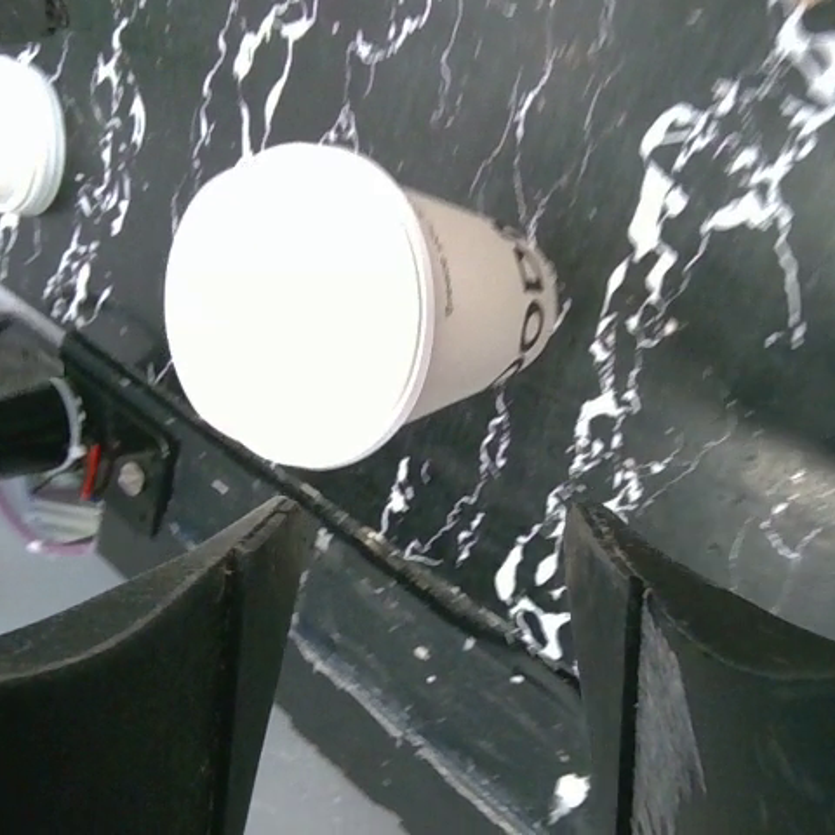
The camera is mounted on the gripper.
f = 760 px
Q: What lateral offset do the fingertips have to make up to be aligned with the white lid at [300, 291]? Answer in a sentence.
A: The side offset from the fingertips to the white lid at [300, 291] works out to 3.6 centimetres to the left.
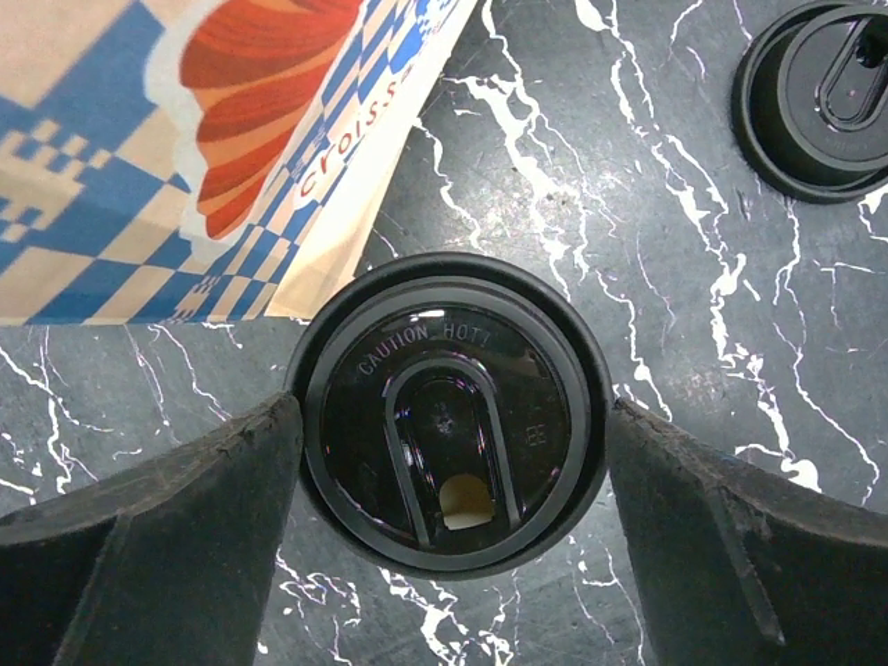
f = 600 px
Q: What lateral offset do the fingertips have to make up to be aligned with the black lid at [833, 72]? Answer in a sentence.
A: The side offset from the fingertips to the black lid at [833, 72] works out to 16.1 centimetres to the right.
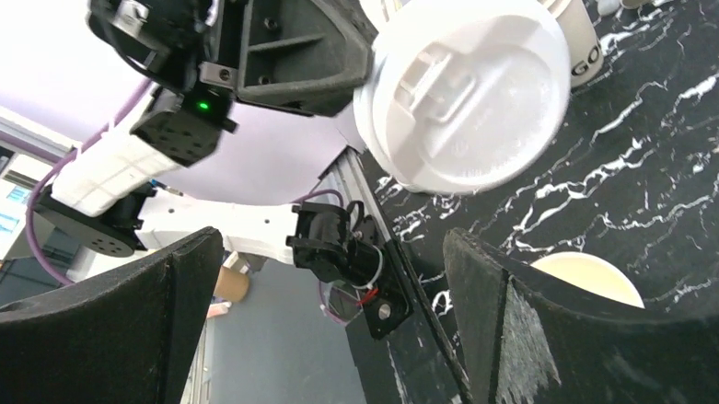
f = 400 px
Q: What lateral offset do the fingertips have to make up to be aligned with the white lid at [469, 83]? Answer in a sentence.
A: The side offset from the fingertips to the white lid at [469, 83] works out to 5.3 centimetres to the right.
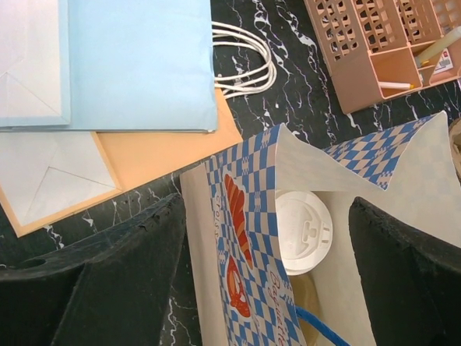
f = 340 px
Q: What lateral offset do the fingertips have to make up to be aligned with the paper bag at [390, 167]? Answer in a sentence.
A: The side offset from the fingertips to the paper bag at [390, 167] works out to 7.5 centimetres to the right.
